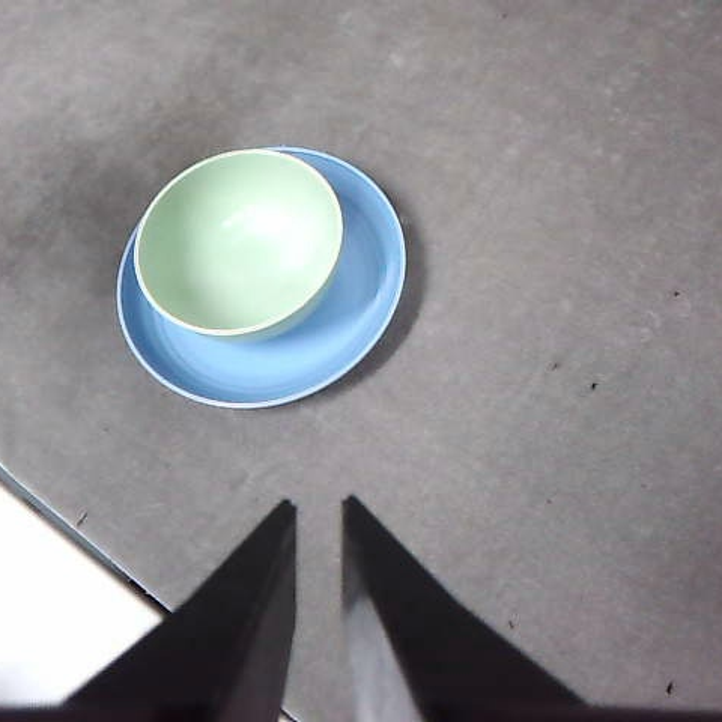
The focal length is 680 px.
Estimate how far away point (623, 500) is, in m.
0.386
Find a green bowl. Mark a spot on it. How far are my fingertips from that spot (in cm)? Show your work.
Where the fingertips would meet: pixel (321, 521), depth ≈ 12.3 cm
Green bowl: pixel (238, 239), depth ≈ 48.8 cm
Ahead = object depth - fingertip depth = 48.8 - 12.3 = 36.5 cm
Right of the fingertips ≈ -5.7 cm
Down from the fingertips ≈ -11.5 cm
Distance = sqrt(ahead^2 + right^2 + down^2) = sqrt(36.5^2 + (-5.7)^2 + (-11.5)^2) = 38.7 cm
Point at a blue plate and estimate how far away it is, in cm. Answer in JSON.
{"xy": [218, 372], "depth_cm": 45.8}
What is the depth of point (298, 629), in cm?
39.0
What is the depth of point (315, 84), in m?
0.548
